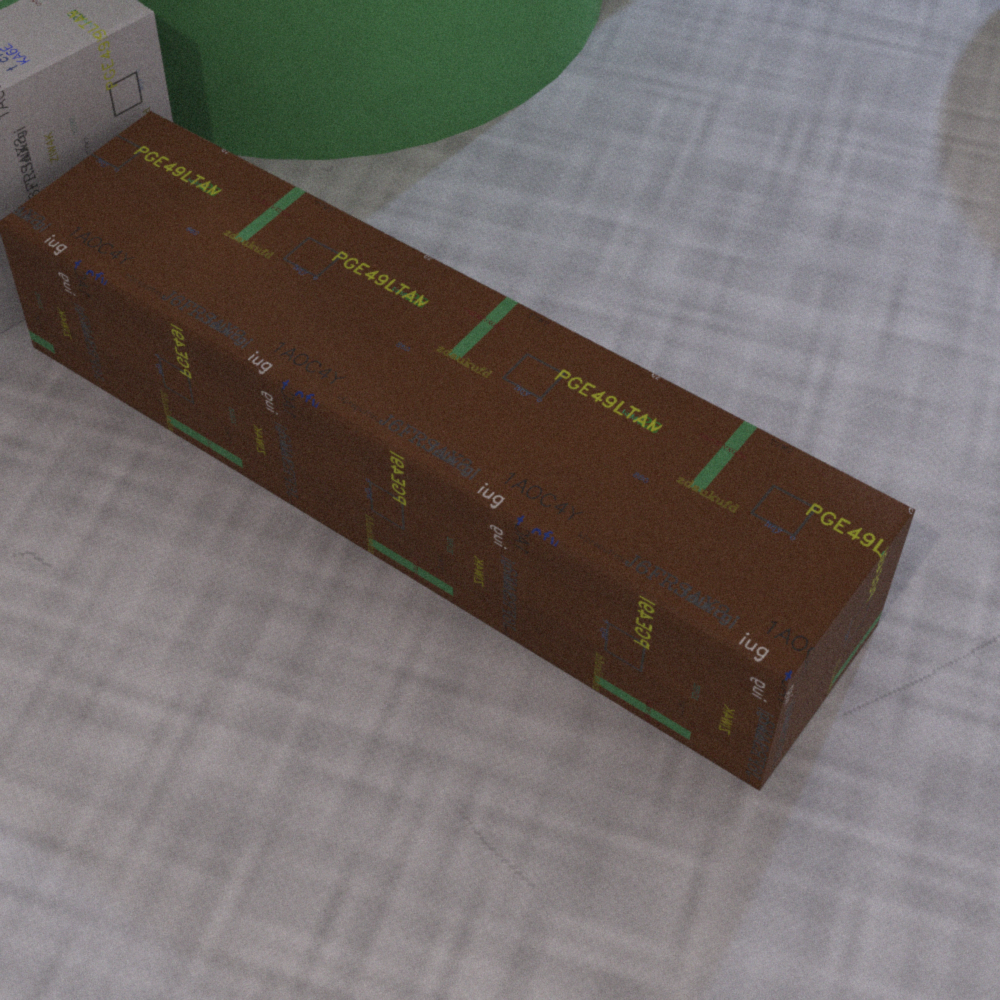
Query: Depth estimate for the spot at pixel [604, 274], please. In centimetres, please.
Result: Roughly 41.3 centimeters
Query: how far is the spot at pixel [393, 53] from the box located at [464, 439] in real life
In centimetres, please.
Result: Roughly 13.4 centimeters
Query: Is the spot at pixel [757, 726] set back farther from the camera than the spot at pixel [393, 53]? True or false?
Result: False
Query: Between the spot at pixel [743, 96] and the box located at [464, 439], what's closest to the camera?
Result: The box located at [464, 439]
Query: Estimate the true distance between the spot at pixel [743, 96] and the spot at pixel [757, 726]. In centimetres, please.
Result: Roughly 21.1 centimeters
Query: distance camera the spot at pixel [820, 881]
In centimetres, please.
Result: Roughly 31.3 centimeters
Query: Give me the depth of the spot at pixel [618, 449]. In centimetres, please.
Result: Roughly 32.5 centimeters
